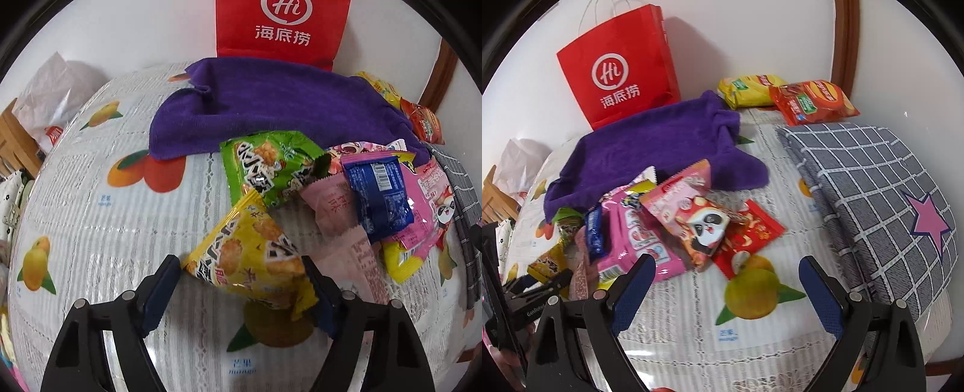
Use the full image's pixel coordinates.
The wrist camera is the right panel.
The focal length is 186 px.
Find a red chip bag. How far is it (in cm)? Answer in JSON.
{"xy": [813, 101], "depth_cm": 28.5}
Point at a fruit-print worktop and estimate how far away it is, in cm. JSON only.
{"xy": [692, 331], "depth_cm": 13.9}
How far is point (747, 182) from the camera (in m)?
0.226
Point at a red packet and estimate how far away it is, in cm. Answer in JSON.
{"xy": [753, 235], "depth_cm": 17.8}
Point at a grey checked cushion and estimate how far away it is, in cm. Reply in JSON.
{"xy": [873, 196], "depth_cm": 17.5}
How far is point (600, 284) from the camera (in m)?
0.149
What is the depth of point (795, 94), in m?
0.285
